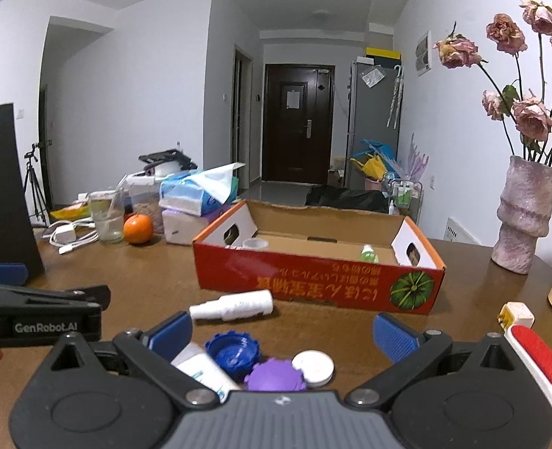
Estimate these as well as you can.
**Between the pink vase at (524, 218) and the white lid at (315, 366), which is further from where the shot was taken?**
The pink vase is further.

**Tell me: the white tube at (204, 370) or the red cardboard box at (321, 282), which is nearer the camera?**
That's the white tube.

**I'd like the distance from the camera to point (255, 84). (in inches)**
Its depth is about 159.8 inches.

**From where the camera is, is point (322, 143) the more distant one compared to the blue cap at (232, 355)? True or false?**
true

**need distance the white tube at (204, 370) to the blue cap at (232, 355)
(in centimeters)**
I get 6.0 centimeters.

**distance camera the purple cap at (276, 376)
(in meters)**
Close to 0.212 meters.

